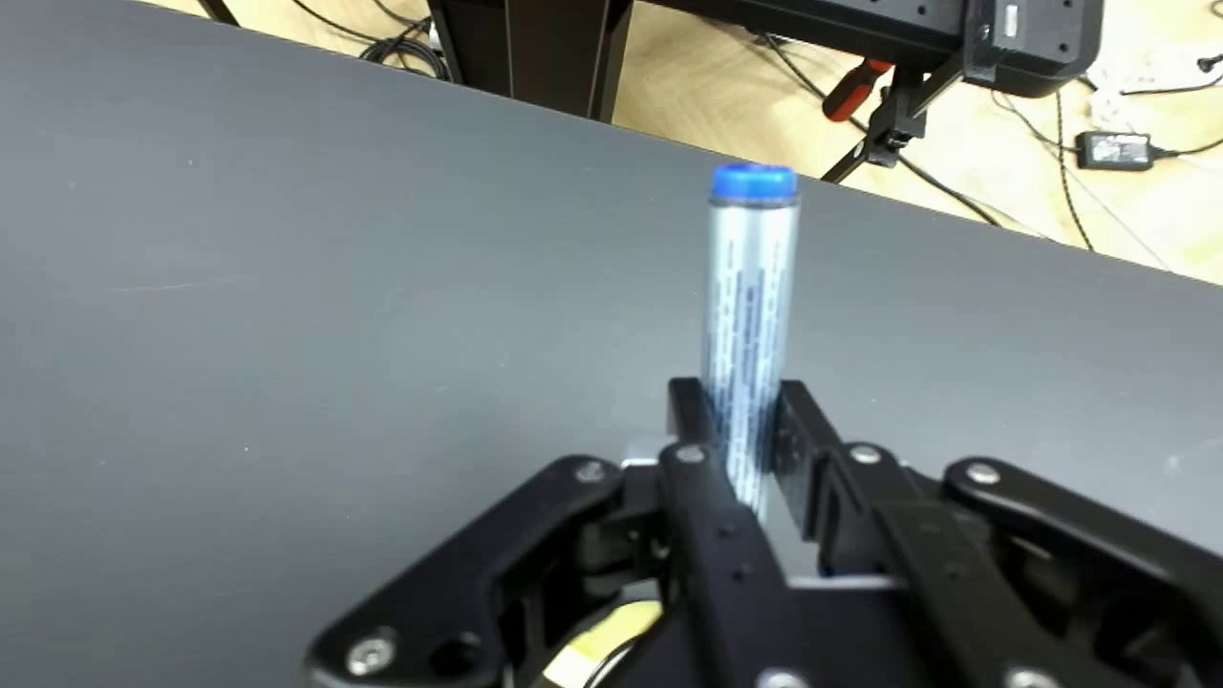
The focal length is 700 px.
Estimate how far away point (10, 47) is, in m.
0.387
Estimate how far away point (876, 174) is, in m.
1.271
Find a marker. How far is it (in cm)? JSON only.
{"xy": [753, 199], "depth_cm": 14.1}
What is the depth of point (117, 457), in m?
0.362
